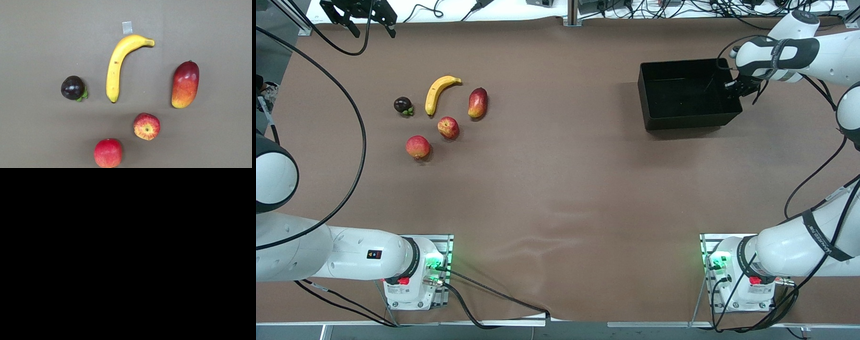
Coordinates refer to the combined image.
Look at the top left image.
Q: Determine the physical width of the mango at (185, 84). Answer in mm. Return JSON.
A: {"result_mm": 61}
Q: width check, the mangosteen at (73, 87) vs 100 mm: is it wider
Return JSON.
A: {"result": false}
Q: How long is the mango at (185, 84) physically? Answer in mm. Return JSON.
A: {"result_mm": 117}
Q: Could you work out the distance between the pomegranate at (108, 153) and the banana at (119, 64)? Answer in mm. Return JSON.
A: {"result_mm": 229}
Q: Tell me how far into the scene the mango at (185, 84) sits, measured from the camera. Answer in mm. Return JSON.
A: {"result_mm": 490}
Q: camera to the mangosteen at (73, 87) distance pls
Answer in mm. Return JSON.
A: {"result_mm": 504}
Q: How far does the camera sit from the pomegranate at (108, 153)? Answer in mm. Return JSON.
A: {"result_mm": 520}
